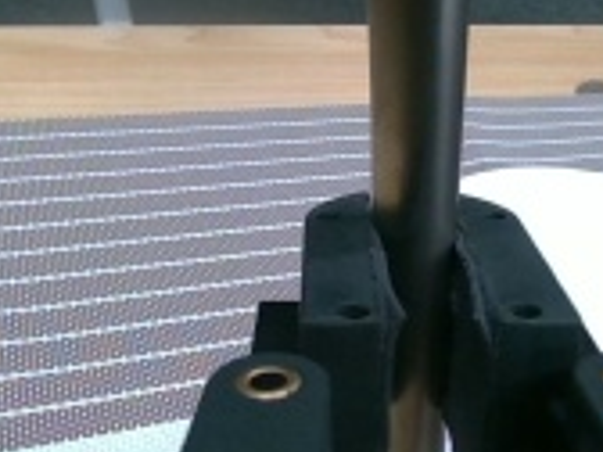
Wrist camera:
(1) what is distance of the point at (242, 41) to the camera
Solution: 0.398 meters
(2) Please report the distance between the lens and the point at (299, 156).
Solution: 0.335 meters
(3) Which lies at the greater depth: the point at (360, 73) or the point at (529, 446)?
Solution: the point at (360, 73)
